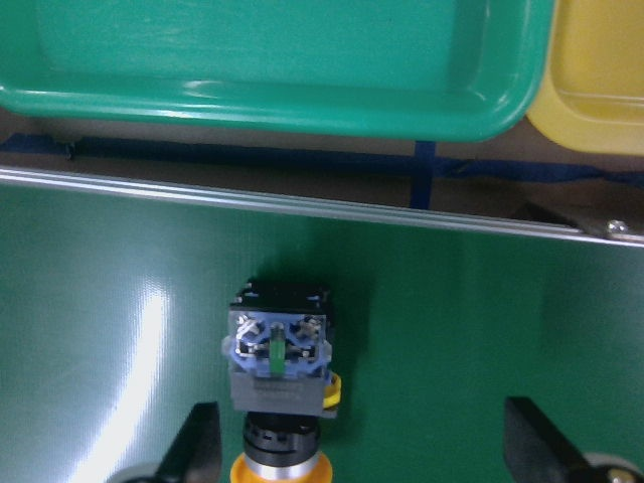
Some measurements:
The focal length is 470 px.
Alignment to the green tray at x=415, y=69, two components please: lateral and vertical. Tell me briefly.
Go 3.0 centimetres to the right and 13.0 centimetres up.
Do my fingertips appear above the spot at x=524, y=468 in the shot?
Yes.
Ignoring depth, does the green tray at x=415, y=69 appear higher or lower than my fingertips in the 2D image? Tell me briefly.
The green tray at x=415, y=69 is higher in the 2D image.
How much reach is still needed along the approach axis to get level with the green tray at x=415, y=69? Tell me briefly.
The green tray at x=415, y=69 is 6.9 centimetres ahead.
